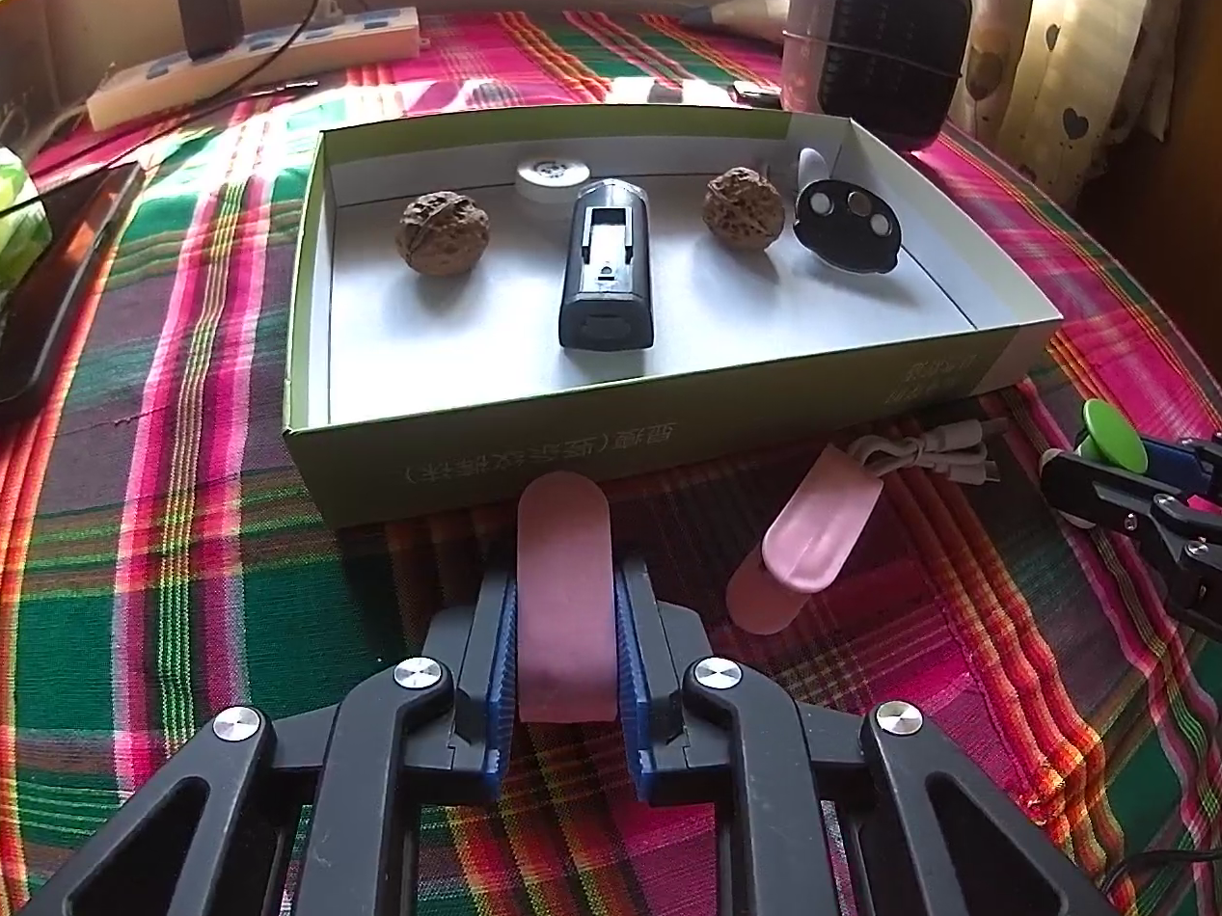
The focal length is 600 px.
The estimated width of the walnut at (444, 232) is 2.9 centimeters.
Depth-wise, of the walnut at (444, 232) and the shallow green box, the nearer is the shallow green box.
